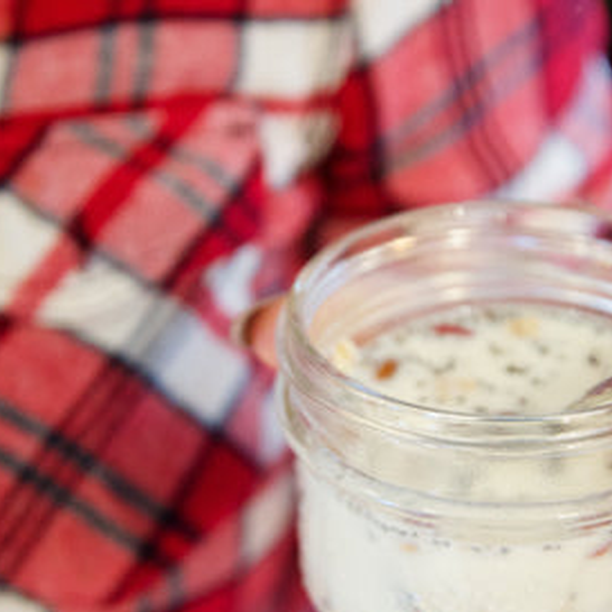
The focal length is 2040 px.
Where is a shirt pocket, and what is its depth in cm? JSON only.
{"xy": [52, 346], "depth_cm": 52.1}
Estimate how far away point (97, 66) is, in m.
0.513
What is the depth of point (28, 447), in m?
0.526
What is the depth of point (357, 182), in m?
0.538
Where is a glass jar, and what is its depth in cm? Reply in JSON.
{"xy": [498, 489], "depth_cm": 40.1}
